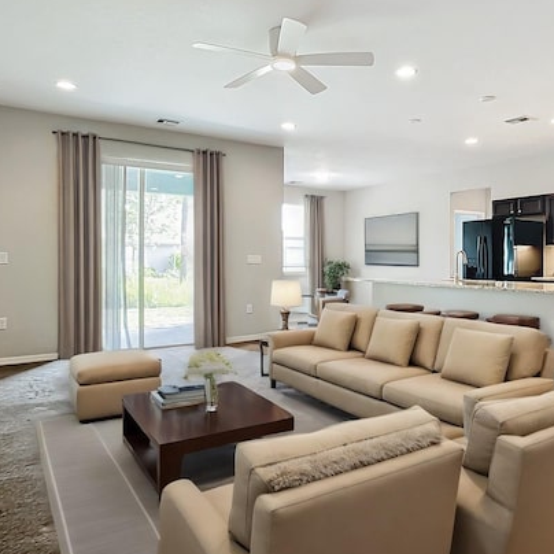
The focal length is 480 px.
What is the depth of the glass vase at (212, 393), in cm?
295.5
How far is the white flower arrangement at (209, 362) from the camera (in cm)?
290.8
